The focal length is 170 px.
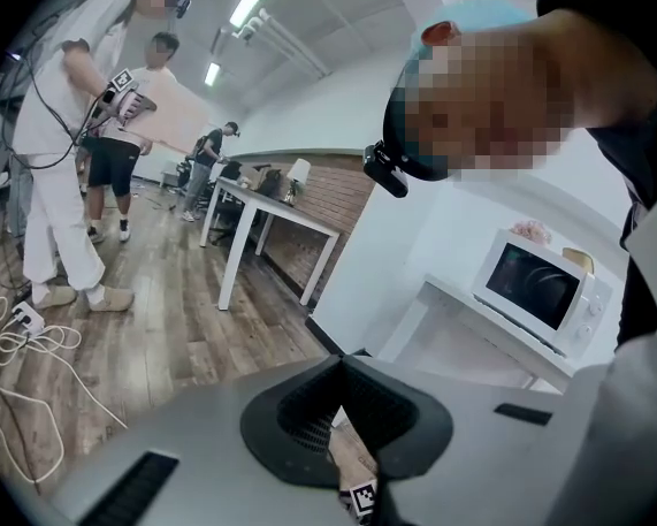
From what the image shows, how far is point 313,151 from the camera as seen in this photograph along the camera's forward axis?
1.77 m

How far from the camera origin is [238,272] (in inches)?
63.70

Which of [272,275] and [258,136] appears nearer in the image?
[272,275]

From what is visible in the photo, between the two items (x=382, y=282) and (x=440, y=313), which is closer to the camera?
(x=440, y=313)

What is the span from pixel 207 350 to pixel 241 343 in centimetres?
18.8

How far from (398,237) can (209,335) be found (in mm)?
1166

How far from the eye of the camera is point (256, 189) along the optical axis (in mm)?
2721

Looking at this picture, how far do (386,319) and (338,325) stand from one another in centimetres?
30.7

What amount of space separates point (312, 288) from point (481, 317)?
1292 mm

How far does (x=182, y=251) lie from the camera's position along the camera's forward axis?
1457 millimetres

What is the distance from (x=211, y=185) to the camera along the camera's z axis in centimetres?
367.2

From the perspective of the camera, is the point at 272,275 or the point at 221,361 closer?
the point at 221,361

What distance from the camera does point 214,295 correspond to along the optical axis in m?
1.14

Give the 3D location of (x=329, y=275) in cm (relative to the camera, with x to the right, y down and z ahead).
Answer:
(0.9, 10.6, 145.4)

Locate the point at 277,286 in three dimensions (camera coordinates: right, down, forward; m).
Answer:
(-0.514, 0.230, 1.718)

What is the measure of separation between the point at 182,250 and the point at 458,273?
7.535ft

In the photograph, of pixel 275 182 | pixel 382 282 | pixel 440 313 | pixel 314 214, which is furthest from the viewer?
pixel 275 182

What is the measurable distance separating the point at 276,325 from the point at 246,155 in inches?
153.40

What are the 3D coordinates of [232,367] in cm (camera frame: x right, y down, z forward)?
(-46.3, 49.2, 69.4)

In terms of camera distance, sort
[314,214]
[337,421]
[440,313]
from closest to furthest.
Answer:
[440,313] → [337,421] → [314,214]

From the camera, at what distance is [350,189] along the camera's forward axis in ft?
4.75

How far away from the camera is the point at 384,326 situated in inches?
41.14

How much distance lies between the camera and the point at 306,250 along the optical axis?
169.2 cm
